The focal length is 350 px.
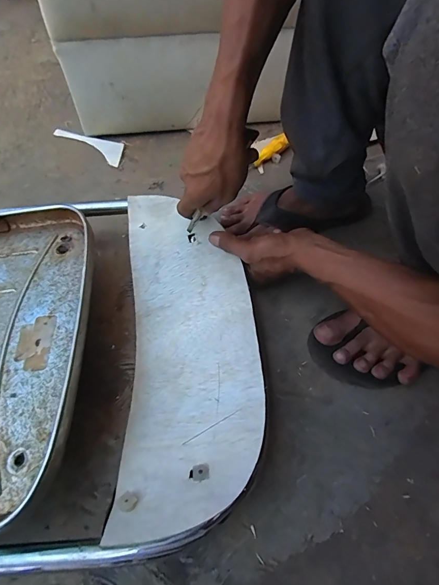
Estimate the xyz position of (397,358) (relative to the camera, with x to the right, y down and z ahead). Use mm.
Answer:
(220, 82, 434)

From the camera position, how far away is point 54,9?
0.514 meters

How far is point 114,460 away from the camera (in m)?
0.392

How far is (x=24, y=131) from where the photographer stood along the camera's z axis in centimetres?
70.1

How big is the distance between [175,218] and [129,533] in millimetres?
367

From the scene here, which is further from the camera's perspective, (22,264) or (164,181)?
(164,181)

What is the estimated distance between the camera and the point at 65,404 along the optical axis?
1.051ft

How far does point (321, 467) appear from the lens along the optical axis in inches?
15.29

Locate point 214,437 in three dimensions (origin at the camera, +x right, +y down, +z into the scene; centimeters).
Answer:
(-0.6, 15.1, 35.8)

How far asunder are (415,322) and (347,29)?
0.842ft

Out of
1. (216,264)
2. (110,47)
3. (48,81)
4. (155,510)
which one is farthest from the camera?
(48,81)

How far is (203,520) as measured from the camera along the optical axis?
29.5 cm

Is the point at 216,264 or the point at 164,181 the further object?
the point at 164,181

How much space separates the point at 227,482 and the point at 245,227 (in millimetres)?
357

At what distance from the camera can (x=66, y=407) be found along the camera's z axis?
0.319 m

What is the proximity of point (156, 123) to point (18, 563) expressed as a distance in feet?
2.268

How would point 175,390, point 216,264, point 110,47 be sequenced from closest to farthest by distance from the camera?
point 175,390
point 216,264
point 110,47

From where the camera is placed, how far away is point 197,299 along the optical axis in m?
0.463

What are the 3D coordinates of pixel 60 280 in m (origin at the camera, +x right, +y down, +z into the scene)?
(-0.199, -0.016, 0.426)

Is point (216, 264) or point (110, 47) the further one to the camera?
point (110, 47)

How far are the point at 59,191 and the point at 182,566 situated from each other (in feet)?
1.934

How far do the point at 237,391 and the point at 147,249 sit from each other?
0.764 ft

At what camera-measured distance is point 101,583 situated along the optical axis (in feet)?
1.090
